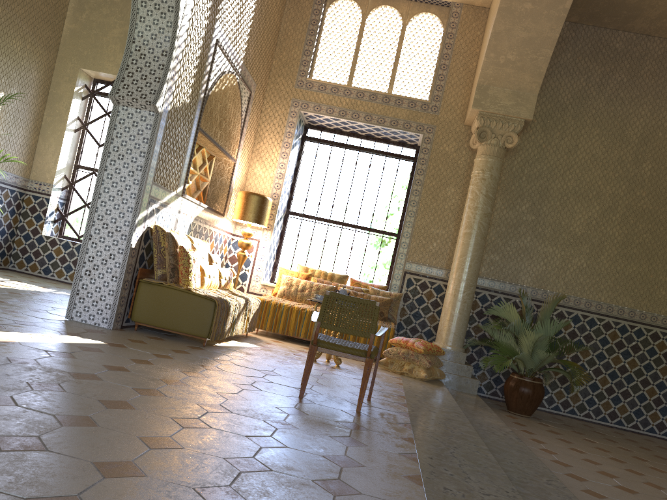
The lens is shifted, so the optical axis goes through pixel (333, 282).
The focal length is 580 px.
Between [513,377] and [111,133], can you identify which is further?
[513,377]

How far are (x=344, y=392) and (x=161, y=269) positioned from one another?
343 centimetres

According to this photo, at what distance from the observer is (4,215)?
510 inches

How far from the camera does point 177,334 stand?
29.7 ft

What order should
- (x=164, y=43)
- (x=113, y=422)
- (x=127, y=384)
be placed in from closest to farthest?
(x=113, y=422) → (x=127, y=384) → (x=164, y=43)

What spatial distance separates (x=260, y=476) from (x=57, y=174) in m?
12.2

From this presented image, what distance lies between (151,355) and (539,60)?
8970 mm

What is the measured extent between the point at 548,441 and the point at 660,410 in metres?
4.70

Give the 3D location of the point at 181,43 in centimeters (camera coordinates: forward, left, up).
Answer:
(827, 218, 343)

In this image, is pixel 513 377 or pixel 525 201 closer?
pixel 513 377

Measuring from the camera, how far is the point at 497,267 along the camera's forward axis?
1248cm

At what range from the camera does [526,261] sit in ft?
40.8

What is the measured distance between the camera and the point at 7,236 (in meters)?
13.2

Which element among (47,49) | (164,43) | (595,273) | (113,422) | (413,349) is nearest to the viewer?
(113,422)

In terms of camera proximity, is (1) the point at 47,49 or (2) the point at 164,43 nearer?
(2) the point at 164,43

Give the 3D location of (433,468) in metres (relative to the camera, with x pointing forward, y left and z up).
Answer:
(4.66, -0.81, -1.50)

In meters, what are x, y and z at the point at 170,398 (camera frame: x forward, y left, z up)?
(5.03, 1.42, -1.01)

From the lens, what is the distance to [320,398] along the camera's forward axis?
254 inches

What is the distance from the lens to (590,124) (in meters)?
12.4

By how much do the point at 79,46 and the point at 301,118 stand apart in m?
5.49

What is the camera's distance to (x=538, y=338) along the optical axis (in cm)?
1089

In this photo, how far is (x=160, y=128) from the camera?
8.21 m

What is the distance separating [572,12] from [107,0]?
10.4 m
